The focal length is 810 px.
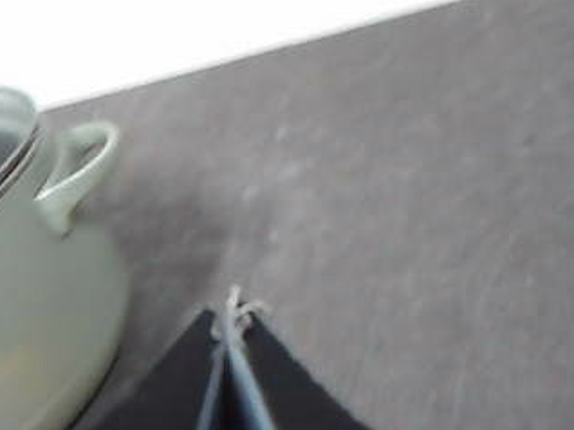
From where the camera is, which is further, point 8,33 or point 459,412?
point 8,33

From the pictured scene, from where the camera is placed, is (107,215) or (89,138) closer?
(89,138)

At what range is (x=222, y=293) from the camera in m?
0.477

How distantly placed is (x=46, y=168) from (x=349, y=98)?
0.312 metres

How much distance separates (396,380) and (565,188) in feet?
0.532

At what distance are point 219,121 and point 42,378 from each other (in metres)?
0.346

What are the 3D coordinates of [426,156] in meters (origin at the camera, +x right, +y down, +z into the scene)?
(0.092, -0.039, 0.540)

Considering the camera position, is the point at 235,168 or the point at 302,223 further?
the point at 235,168

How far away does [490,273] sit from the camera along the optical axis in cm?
42.6

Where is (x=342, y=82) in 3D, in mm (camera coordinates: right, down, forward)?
(46, -111, 675)

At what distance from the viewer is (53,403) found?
0.385 m

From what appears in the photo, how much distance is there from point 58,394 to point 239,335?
293 mm

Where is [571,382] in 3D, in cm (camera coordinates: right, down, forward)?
(11.8, 6.9, 35.5)

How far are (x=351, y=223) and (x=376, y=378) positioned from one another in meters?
0.134

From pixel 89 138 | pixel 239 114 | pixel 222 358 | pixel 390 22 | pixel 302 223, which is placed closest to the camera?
pixel 222 358

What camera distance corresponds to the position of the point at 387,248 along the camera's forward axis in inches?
18.46

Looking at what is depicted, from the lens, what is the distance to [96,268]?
419 mm

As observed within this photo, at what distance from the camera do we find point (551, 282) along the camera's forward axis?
1.339ft

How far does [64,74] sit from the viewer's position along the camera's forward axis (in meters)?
0.828

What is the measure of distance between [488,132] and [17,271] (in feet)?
1.049

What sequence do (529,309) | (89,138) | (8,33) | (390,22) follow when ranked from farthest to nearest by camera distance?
(8,33) → (390,22) → (89,138) → (529,309)

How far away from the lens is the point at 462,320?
1.323 ft

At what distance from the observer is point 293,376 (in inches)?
4.20
